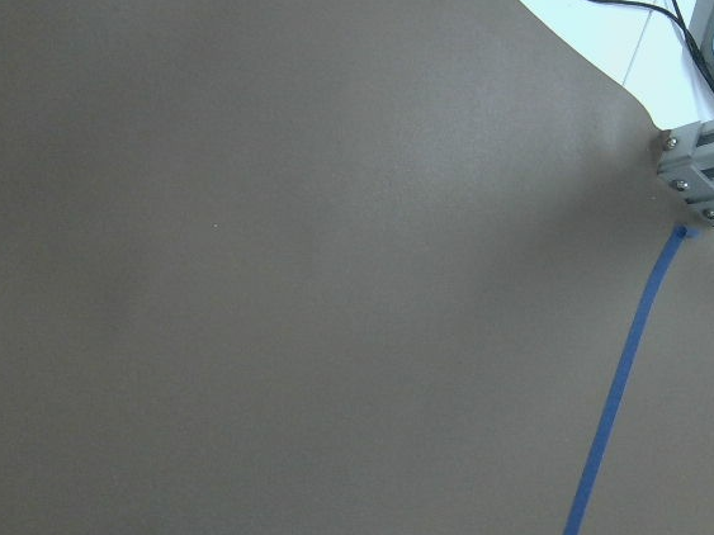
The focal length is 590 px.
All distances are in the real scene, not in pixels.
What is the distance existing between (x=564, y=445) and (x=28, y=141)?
287mm

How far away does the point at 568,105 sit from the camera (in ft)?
1.084

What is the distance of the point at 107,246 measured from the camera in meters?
0.227

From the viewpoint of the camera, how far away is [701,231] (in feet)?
1.208

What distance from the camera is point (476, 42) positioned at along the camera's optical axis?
307 mm

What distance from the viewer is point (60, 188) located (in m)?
0.222

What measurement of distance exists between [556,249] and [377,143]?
118 mm

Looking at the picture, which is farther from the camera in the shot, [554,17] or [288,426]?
[554,17]

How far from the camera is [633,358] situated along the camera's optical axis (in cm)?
33.7

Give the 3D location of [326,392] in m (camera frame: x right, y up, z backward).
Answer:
(-0.013, -0.055, -0.259)

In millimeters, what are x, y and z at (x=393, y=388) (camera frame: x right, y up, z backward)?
(17, -56, -273)

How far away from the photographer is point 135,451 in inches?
8.88

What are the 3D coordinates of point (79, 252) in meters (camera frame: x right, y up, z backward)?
(-0.104, 0.005, -0.223)

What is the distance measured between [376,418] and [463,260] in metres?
0.089

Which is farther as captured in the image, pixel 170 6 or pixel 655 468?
pixel 655 468

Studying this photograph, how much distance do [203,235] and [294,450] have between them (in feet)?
0.323

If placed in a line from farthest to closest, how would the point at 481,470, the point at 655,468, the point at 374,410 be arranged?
1. the point at 655,468
2. the point at 481,470
3. the point at 374,410

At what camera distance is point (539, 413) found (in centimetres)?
30.6

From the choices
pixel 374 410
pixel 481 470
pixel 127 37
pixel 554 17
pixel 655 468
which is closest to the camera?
pixel 127 37

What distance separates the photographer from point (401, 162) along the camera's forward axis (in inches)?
11.14

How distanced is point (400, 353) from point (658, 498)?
0.192m

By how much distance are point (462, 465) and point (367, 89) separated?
0.187 metres
